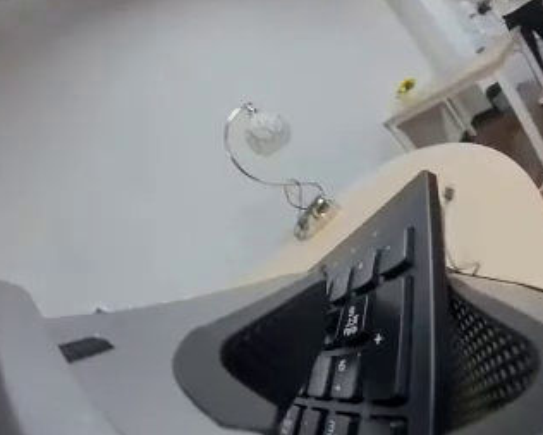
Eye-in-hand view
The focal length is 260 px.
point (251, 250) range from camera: 1424 mm
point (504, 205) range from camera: 230 mm
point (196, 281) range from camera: 1342 mm
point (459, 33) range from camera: 1842 mm
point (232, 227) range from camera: 1402 mm
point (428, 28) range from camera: 1824 mm
